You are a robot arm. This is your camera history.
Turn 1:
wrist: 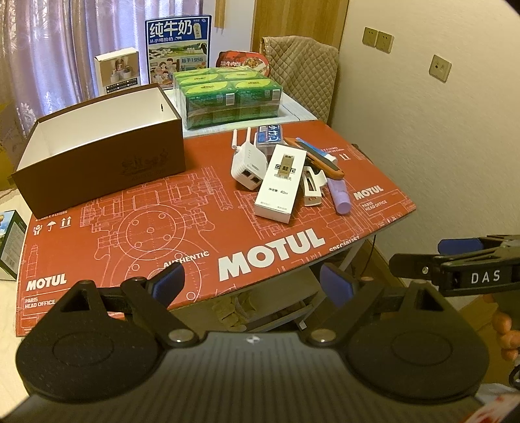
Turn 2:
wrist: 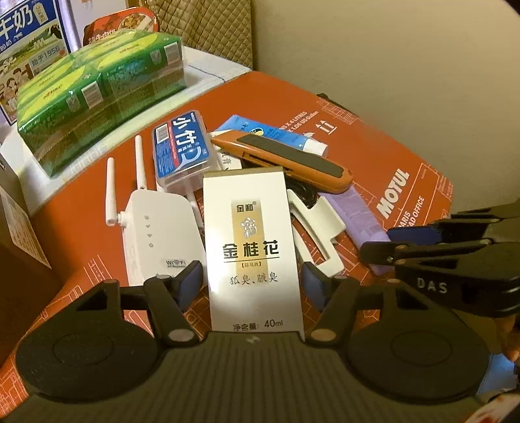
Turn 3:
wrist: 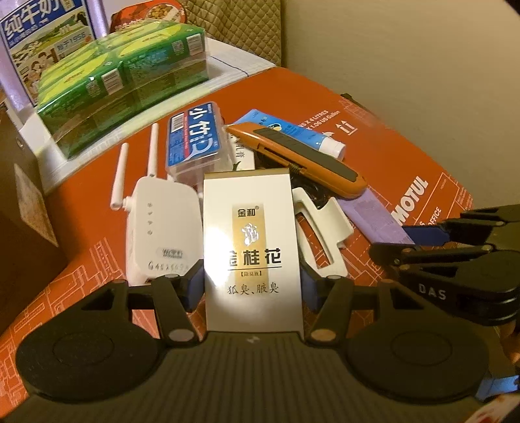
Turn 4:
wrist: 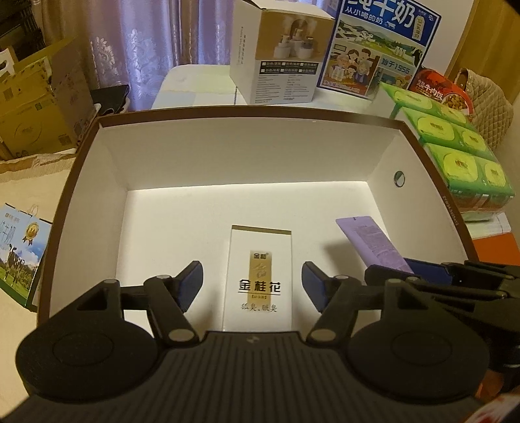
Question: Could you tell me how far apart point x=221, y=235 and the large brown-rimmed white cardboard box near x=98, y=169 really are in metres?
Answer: 0.149 meters

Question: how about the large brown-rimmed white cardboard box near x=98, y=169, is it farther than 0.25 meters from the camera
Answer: no

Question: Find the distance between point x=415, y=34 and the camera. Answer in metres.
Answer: 0.321 meters

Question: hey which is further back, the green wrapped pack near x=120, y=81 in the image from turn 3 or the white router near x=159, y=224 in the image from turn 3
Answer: the green wrapped pack

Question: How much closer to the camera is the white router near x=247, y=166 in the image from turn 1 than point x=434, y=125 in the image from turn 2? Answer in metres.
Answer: 0.206 meters

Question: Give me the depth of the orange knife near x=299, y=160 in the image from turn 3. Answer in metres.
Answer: 0.215 meters

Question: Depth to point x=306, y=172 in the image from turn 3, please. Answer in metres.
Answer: 0.218 meters

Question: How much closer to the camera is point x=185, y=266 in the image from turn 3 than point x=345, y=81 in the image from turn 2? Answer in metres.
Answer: 0.591 meters

